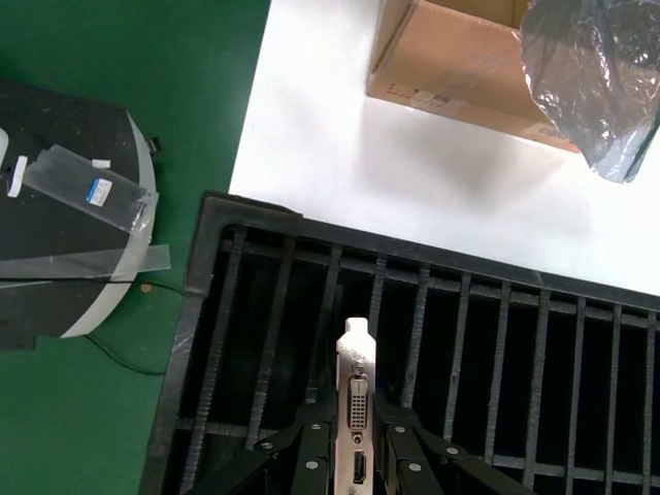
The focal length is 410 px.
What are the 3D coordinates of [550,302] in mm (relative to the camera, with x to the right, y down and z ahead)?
(201, 48, 369)

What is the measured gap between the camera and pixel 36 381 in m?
0.99

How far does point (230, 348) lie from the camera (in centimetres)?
33.8

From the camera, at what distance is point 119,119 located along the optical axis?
0.86m

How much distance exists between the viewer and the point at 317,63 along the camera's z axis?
48.7 centimetres

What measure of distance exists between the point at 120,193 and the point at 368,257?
69.6 cm

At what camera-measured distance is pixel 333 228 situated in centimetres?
32.0

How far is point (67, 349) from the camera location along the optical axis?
3.329ft

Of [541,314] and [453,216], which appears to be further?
[453,216]

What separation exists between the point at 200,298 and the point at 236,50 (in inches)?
44.05

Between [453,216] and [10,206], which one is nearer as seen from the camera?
[453,216]

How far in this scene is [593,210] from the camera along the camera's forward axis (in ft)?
1.76

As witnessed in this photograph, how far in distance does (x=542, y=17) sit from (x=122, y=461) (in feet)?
4.00

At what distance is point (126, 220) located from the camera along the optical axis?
32.79 inches

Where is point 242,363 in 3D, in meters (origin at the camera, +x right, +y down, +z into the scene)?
(-0.075, 0.096, 0.341)

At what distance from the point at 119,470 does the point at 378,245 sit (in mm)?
1052

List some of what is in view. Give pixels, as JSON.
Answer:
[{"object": "bracket", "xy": [357, 413]}]

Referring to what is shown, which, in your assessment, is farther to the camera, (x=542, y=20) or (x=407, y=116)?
(x=407, y=116)
